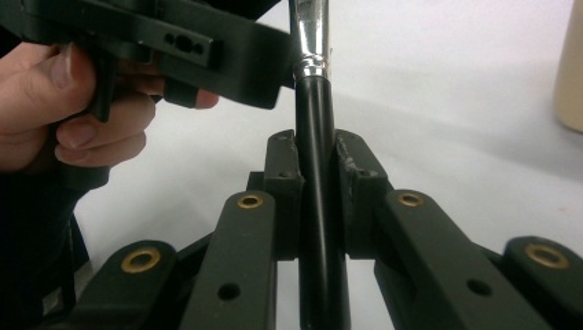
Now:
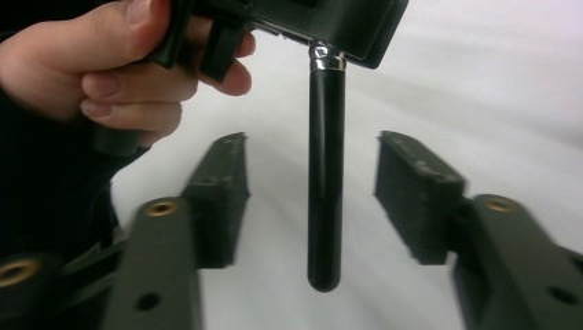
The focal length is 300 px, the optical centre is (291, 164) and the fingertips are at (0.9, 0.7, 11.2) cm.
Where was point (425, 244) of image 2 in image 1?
[353, 239]
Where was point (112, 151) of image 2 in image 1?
[79, 187]
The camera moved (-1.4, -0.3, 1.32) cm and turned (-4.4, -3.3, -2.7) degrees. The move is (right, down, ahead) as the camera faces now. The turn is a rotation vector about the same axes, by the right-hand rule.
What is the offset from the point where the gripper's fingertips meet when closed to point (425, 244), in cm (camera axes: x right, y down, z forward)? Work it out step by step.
Match in image 1: (353, 239)
Lens distortion: small
Without the rotation = (353, 239) rotated by (4.4, 3.3, 2.7) degrees = (367, 219)
Parallax in x = 367 - 425 = -58 px
Pixels from centre = 367 - 291 = 76 px
Depth = (focal length * move right - pixels from centre * move ahead) / parallax = (300 * (-1.4) - 76 * 1.32) / (-58) = (-420 - 100.32) / (-58) = -520.32 / (-58) = 9.0 cm
Right of the camera = (x - centre x) * depth / focal length = (425 - 291) * 9.0 / 300 = 4.0 cm
Down from the camera = (y - centre y) * depth / focal length = (244 - 164) * 9.0 / 300 = 2.4 cm
Offset = (right, down, depth) - fingertips = (4.0, 2.4, 9.0) - (0.9, 0.7, 11.2) = (3.1, 1.7, -2.2) cm
If I closed now, would that point be between the fingertips? maybe
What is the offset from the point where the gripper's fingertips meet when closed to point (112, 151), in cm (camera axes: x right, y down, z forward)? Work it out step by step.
Match in image 1: (79, 187)
Lens distortion: small
Without the rotation = (79, 187) rotated by (4.4, 3.3, 2.7) degrees = (104, 154)
Parallax in x = 104 - 112 = -8 px, too small to triangulate
Depth by eye ~ 15.8 cm
Right of the camera = (x - centre x) * depth / focal length = (112 - 291) * 15.8 / 300 = -9.4 cm
Down from the camera = (y - centre y) * depth / focal length = (151 - 164) * 15.8 / 300 = -0.7 cm
Offset = (right, down, depth) - fingertips = (-9.4, -0.7, 15.8) - (0.9, 0.7, 11.2) = (-10.3, -1.4, 4.6) cm
If I closed now, would that point be between the fingertips? no
